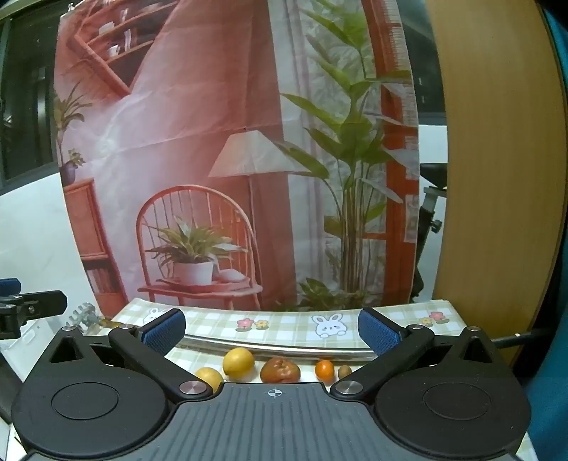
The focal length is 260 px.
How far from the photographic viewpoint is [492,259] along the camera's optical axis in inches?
17.46

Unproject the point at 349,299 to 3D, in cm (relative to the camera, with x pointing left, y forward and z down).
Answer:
(-25.0, 83.4, 17.1)

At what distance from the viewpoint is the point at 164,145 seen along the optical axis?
0.706 meters

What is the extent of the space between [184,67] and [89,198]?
0.558 meters

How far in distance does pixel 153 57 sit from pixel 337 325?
0.920 m

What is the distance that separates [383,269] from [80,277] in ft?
4.669

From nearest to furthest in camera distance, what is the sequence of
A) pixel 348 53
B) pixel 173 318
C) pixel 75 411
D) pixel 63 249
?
pixel 75 411 < pixel 173 318 < pixel 348 53 < pixel 63 249

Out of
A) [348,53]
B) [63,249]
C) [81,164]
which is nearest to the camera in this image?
[348,53]

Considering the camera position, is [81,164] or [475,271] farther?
[81,164]

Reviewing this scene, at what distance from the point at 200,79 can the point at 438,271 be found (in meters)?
0.853

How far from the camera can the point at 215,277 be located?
2.820 ft

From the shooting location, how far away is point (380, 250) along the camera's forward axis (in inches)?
30.10

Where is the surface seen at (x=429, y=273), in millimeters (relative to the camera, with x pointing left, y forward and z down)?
(-710, 1055, 120)

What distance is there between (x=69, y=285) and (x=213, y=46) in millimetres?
1340

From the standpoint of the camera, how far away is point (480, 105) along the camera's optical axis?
14.62 inches

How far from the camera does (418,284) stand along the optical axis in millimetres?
1072

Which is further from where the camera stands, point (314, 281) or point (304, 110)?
point (314, 281)

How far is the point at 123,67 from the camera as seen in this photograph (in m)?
0.608

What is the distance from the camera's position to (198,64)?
60.8cm

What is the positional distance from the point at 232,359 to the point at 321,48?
0.791m

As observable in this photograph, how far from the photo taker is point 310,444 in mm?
40

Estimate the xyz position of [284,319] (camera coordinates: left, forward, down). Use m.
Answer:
(-0.028, 0.630, 0.176)

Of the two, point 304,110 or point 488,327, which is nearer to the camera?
point 488,327
